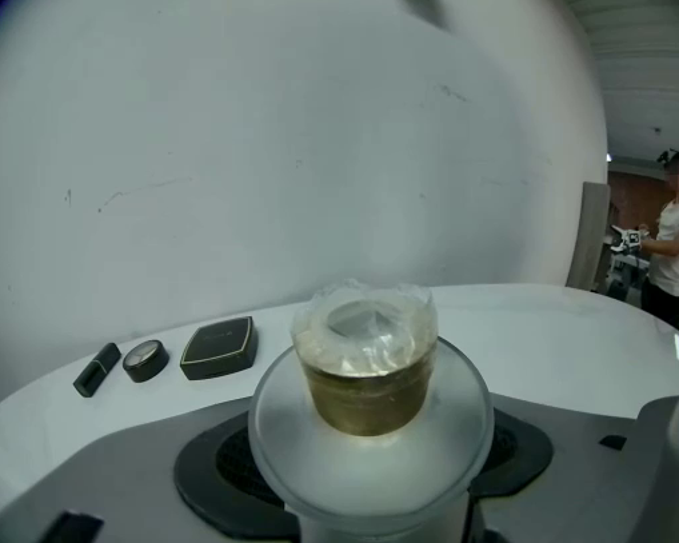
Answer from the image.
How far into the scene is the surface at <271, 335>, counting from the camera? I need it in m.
The z-distance from the camera to the surface at <271, 335> is 0.197m.
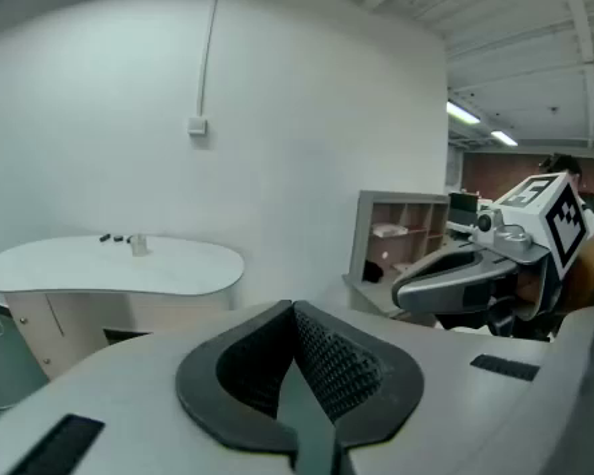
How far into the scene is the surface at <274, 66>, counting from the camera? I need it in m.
The z-distance from the camera to the surface at <274, 66> is 0.841m.
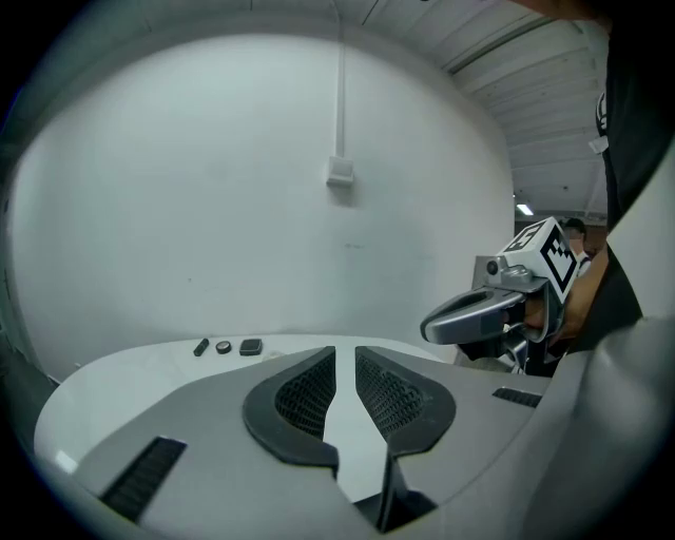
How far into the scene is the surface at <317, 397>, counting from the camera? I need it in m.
The z-distance from the camera to the surface at <317, 397> is 0.081m.
